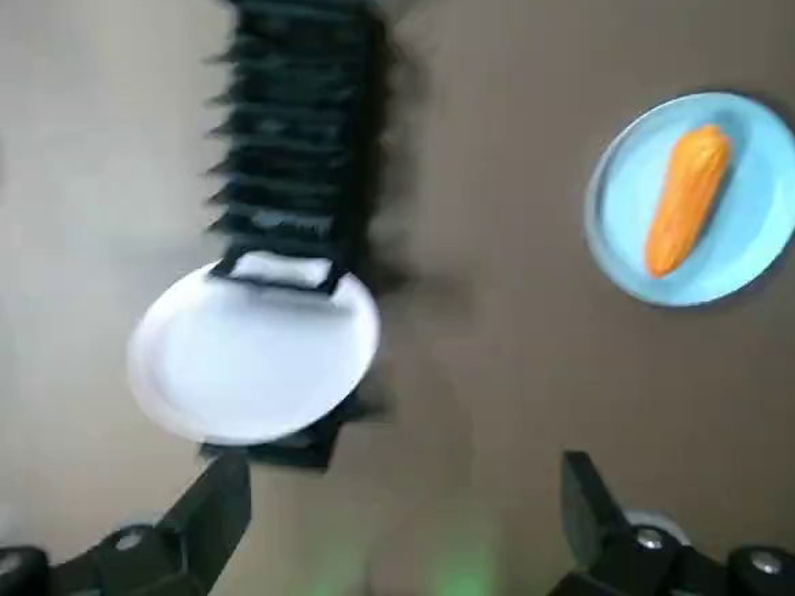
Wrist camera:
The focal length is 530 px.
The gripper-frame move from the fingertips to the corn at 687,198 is 218 mm right, 82 mm up and 300 mm forward.
